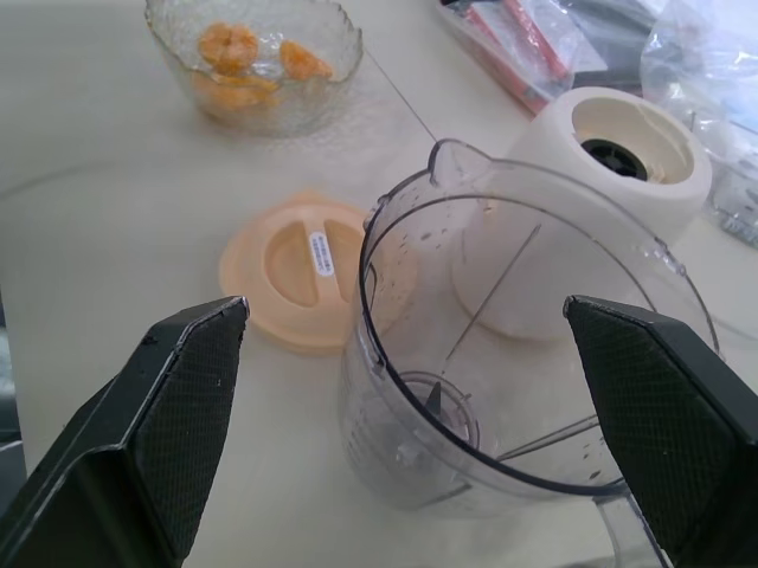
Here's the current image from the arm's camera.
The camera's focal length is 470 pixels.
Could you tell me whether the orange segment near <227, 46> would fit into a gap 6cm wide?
yep
